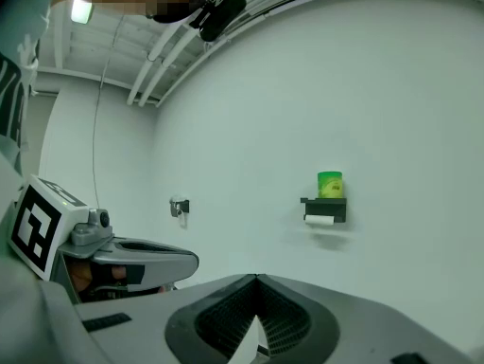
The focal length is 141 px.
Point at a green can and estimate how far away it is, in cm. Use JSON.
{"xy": [331, 184], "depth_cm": 46.5}
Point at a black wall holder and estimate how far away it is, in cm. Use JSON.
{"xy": [324, 212], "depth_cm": 51.1}
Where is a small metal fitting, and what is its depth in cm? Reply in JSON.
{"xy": [179, 206], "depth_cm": 114.6}
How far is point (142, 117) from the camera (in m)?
1.661
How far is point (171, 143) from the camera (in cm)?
142.1
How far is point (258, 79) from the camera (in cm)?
74.3
